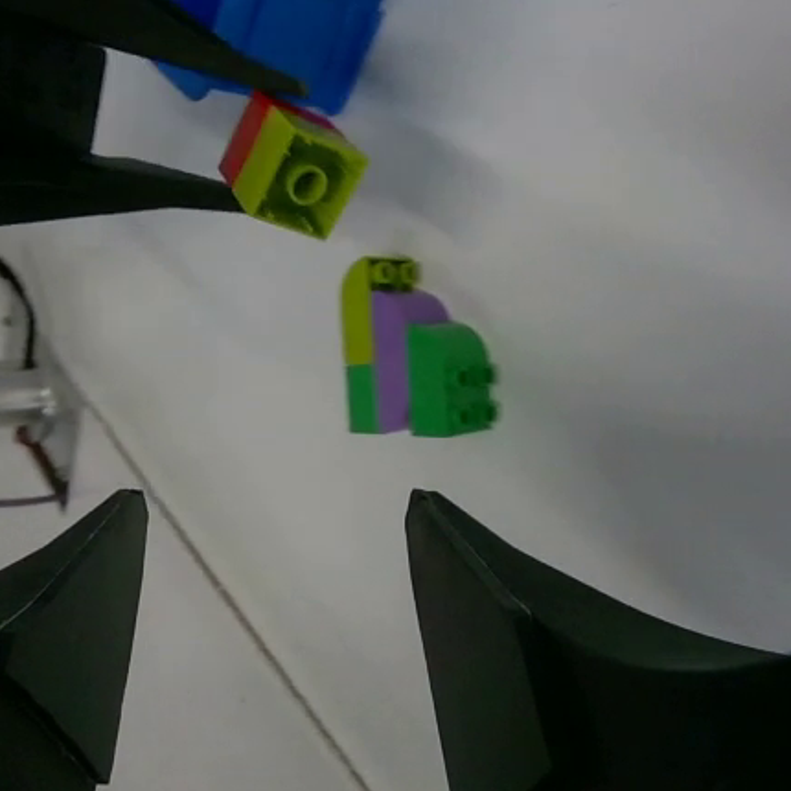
<question>Farther from the gripper's fingertips: the yellow-green lego @ <302, 171> or the purple brick @ <396, 309>?</question>
<answer>the purple brick</answer>
<question>Is moving the gripper left a move toward the green brick @ <449, 366>? True or false?</question>
<answer>false</answer>
<question>Which way in the image, up or down, should the robot move the green brick @ <449, 366> to put it at the yellow-green lego @ <302, 171>?</question>
<answer>up</answer>
